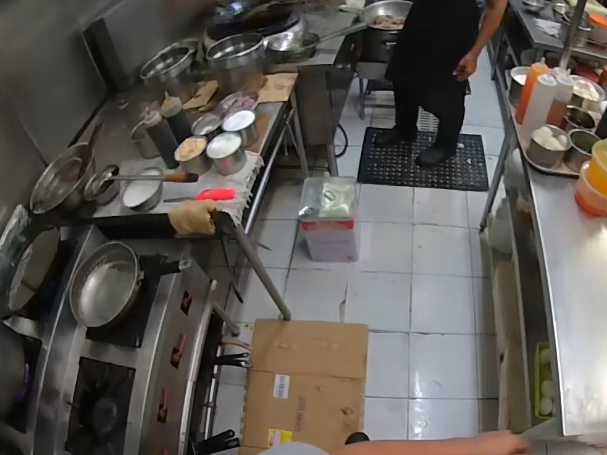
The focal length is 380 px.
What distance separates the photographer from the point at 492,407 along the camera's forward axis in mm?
1240

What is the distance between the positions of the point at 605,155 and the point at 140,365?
1.282m

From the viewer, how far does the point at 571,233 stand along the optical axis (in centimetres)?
74.2

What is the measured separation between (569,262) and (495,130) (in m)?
1.672

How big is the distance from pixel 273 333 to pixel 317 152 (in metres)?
0.900

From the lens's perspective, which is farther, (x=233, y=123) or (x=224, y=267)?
(x=224, y=267)

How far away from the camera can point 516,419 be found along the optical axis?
85.3cm

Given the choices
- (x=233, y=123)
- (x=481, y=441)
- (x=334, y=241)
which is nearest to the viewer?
(x=481, y=441)

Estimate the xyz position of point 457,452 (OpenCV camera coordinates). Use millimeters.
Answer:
(222, 350, 477)

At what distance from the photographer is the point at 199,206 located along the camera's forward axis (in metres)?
1.029

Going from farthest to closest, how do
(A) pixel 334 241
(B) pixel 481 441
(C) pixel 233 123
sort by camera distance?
1. (A) pixel 334 241
2. (C) pixel 233 123
3. (B) pixel 481 441

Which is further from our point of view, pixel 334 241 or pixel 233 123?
pixel 334 241

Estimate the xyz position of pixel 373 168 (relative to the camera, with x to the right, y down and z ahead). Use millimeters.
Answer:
(370, -322, 2024)

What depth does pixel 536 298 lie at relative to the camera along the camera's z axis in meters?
0.913

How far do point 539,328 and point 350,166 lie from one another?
1376 millimetres

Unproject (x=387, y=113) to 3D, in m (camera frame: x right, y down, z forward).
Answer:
(0.474, -0.706, 2.210)

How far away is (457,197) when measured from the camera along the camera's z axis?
1870mm

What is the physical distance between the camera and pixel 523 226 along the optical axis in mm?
1084

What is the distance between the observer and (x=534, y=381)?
822 millimetres

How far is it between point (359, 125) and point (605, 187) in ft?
5.201

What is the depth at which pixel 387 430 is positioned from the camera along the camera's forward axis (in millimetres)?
1255

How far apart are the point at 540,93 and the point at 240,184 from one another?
889 mm
